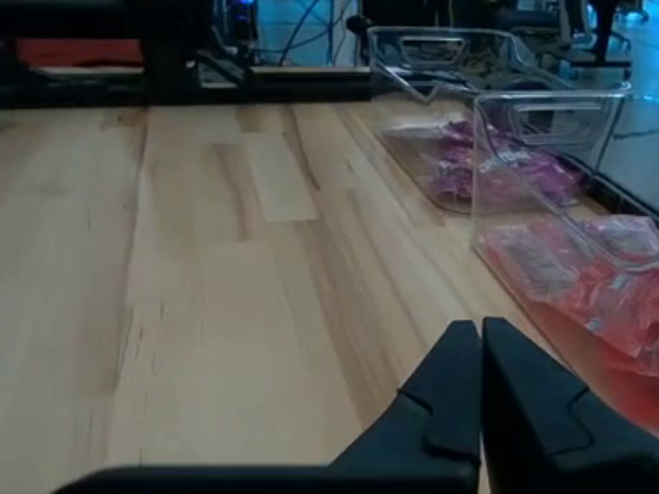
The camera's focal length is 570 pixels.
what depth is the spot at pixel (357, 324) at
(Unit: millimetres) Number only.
340
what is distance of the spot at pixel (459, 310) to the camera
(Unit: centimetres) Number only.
35.0
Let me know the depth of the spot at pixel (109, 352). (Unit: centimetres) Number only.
32.0
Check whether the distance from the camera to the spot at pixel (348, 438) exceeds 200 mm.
yes
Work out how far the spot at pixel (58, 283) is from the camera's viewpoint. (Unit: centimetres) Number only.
37.6
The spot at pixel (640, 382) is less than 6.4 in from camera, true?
no
